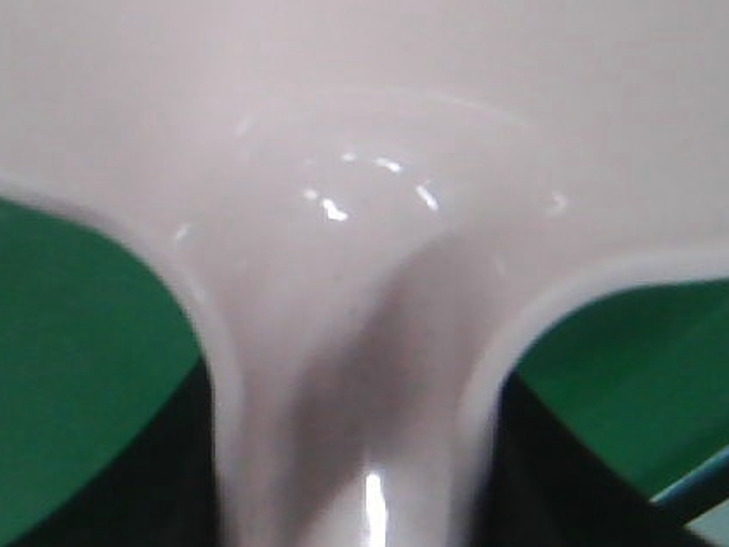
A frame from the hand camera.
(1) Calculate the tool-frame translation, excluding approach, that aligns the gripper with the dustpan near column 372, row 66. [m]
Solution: Move the gripper 0.003 m right and 0.043 m up.
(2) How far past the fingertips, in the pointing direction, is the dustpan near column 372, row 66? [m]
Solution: That'd be 0.018 m.
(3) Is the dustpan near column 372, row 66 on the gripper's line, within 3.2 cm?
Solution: no
